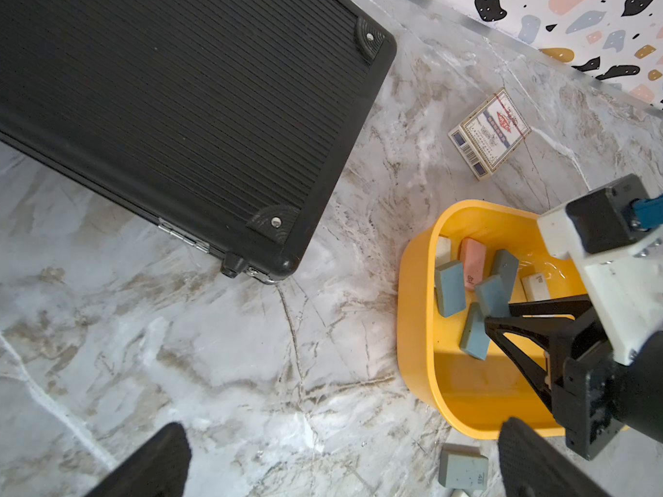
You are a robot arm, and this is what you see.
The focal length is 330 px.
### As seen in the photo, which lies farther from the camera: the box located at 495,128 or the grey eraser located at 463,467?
the box

